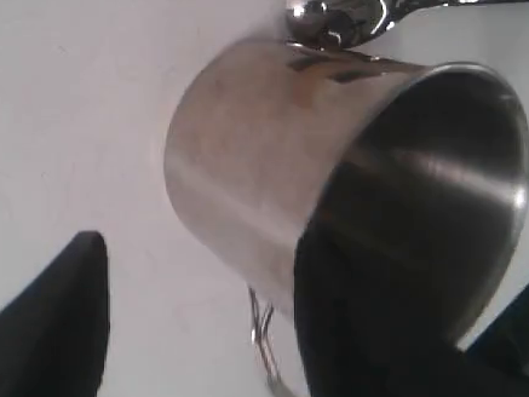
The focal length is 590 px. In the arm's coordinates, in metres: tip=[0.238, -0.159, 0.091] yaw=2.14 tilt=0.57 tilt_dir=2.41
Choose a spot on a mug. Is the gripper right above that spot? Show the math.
Mug: pixel (293, 168)
Where the gripper would land: (68, 173)
Error right in the picture ≈ 0.035 m
Error up in the picture ≈ 0.013 m
Picture right, in the arm's axes = (cos(yaw), sin(yaw)) = (cos(2.14), sin(2.14)) = (-0.539, 0.842)
Picture up, in the arm's axes = (-sin(yaw), cos(yaw)) = (-0.842, -0.539)
Move = error right × picture right + error up × picture up = 0.035 × (-0.539, 0.842) + 0.013 × (-0.842, -0.539) = (-0.030, 0.022) m
Goal = tip + move = (0.238, -0.159) + (-0.030, 0.022) = (0.208, -0.137) m
Distance to move = √((-0.030)² + 0.022²) = 0.037 m
Lined up (within 0.02 m)? 0.037 ≥ 0.02, so no
